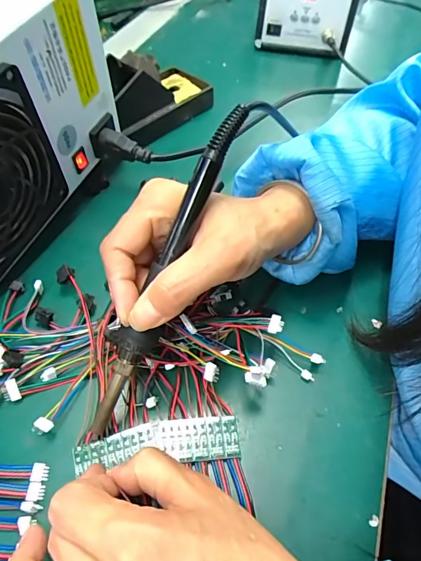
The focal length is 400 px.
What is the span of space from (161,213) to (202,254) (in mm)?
34

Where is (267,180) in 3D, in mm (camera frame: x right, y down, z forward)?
(41, -71, 287)

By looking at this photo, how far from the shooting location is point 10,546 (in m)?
0.215

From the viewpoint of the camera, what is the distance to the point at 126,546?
15.5 cm

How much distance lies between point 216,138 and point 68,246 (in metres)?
0.192

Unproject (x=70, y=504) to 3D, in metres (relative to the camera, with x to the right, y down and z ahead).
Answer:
(-0.060, 0.096, 0.173)

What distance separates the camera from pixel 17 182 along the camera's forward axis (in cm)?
28.3

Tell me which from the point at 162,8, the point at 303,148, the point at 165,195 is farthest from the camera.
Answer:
the point at 162,8

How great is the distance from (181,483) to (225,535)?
35mm

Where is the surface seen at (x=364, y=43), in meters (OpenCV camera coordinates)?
(0.242, -0.373, 0.633)

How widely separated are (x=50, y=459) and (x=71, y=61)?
0.902 feet

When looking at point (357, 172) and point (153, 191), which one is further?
point (357, 172)

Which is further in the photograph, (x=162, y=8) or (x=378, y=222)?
(x=162, y=8)

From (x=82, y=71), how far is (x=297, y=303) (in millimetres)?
247

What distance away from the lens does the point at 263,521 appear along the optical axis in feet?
0.741

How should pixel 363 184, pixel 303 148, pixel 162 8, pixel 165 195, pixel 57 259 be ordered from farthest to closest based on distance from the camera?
pixel 162 8, pixel 57 259, pixel 363 184, pixel 303 148, pixel 165 195

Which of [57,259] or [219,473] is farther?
[57,259]

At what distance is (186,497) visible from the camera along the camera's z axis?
189 millimetres

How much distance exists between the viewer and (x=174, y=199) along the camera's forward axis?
8.70 inches

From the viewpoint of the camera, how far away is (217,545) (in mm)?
165

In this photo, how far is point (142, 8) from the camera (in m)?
0.683

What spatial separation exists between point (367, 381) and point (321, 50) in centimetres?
51.2

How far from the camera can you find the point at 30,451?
0.802ft
